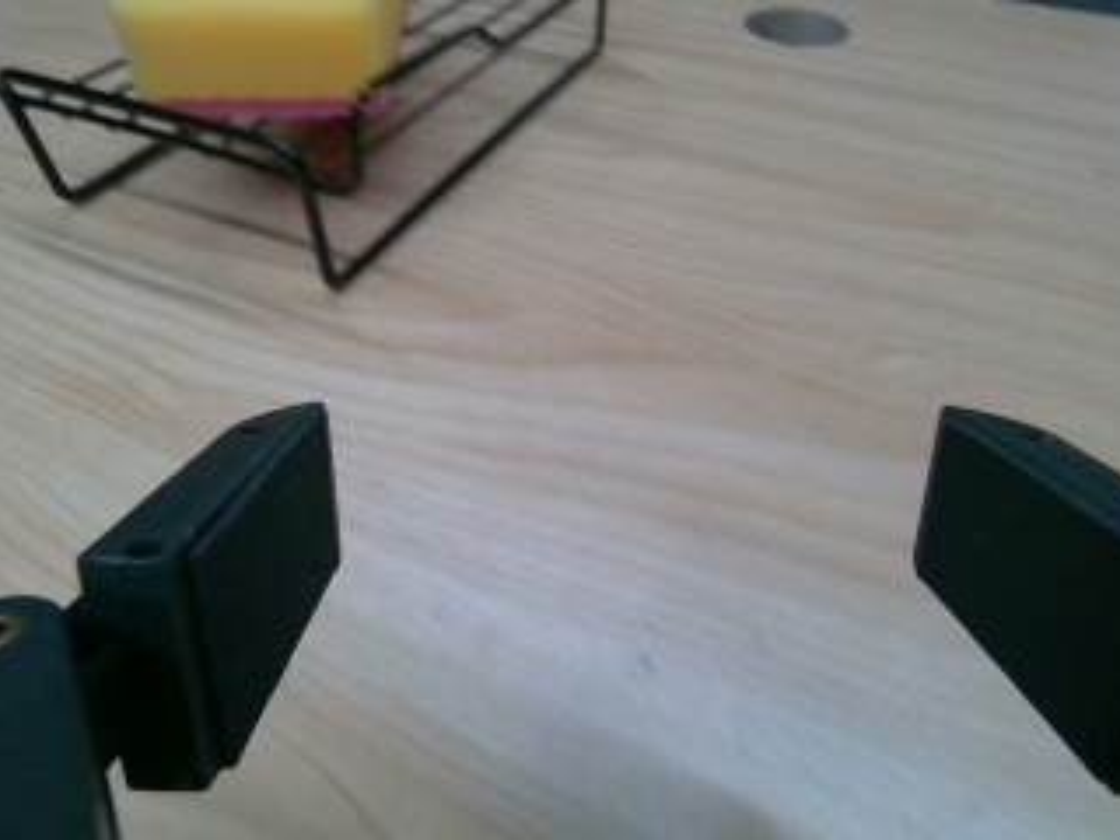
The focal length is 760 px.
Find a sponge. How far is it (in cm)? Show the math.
Pixel: (229, 57)
Endpoints: (127, 59), (393, 59)
Size in the image = 393 - 127 = 266 px
True size ≈ 7.0 cm
Distance from the camera = focal length * true size / size in the image = 760 * 7.0 / 266 = 20.0 cm
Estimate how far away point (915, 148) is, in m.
0.280
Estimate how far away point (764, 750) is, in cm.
13.3
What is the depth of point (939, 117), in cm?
29.7
